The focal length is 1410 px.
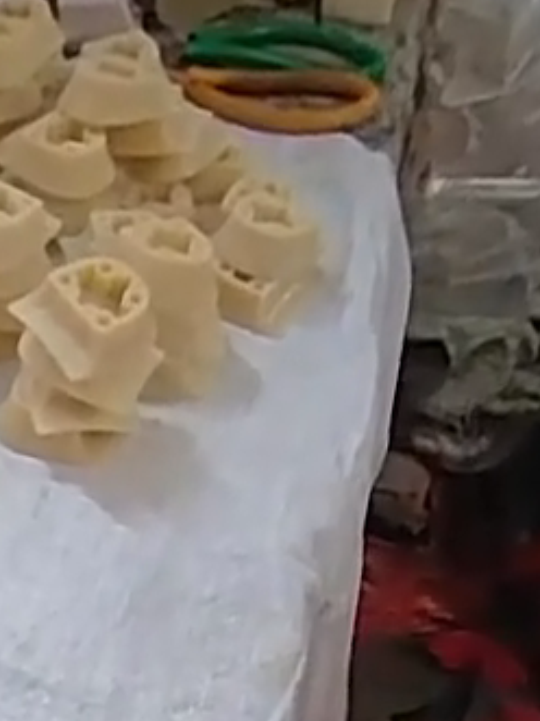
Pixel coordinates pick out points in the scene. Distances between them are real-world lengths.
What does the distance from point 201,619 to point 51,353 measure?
106 mm

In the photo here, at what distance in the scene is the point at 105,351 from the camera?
473mm

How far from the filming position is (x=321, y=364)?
565 millimetres

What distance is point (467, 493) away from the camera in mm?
1484

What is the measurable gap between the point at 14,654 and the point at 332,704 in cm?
10.9

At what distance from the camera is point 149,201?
0.624 metres

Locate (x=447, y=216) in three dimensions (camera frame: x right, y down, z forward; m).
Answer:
(0.152, -0.122, 1.254)

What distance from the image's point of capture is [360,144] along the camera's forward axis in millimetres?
701

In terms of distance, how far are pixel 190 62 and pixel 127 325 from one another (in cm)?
29.8

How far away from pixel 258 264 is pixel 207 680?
196 millimetres

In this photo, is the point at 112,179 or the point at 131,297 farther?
the point at 112,179

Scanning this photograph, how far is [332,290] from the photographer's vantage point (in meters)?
0.602

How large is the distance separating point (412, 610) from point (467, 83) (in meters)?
0.516

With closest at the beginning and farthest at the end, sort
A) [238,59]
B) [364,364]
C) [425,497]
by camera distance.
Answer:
[364,364] < [238,59] < [425,497]

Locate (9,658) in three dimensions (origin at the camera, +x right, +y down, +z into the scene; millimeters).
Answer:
(-80, 92, 424)

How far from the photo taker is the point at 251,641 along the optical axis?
0.443m

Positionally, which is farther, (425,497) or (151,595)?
(425,497)

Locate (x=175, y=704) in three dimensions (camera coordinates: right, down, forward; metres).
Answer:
(-0.028, 0.104, 0.419)

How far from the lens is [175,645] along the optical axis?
1.432 feet

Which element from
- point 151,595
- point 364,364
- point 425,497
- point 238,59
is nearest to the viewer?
point 151,595

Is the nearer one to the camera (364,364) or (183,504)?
(183,504)

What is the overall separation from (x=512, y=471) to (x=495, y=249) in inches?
11.80

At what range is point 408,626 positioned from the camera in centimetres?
141.3
